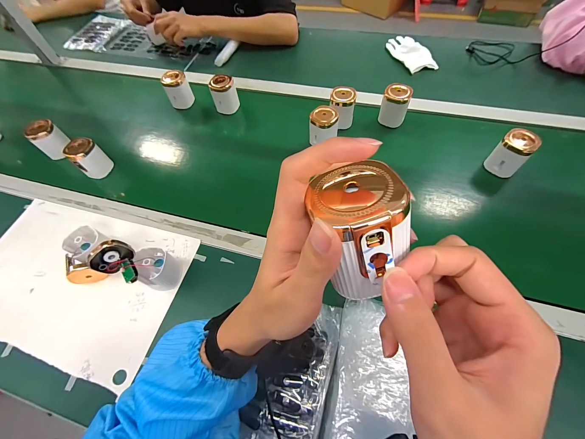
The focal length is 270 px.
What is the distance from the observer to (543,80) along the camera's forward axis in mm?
672

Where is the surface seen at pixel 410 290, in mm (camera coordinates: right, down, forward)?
(59, 36, 136)

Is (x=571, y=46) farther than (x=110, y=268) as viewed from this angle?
Yes

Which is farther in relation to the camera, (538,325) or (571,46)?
(571,46)

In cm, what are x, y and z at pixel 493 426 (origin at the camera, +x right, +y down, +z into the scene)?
(9.0, 9.3, 12.2)

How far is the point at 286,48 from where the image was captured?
84.3cm

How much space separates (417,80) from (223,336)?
2.563ft

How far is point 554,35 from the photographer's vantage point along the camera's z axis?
681mm

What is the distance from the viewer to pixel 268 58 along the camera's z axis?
2.751ft

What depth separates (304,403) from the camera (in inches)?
14.02

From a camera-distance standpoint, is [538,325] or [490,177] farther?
[490,177]

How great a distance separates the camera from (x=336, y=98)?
586 millimetres

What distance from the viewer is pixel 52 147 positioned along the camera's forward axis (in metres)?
0.622

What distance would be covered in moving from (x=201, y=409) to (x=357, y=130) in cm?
60.1

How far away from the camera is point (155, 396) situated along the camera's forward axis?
248 mm

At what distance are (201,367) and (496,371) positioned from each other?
214 millimetres

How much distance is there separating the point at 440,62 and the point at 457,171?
0.356 meters

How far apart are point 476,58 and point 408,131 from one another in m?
0.351

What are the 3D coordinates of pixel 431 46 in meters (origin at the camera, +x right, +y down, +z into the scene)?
(0.388, -0.484, 0.757)

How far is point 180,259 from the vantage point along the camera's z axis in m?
0.477

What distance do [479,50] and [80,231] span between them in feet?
3.406

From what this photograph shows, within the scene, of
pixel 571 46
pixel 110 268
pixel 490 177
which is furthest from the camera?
pixel 571 46

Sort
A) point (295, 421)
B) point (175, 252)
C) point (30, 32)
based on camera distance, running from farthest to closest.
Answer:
point (30, 32), point (175, 252), point (295, 421)
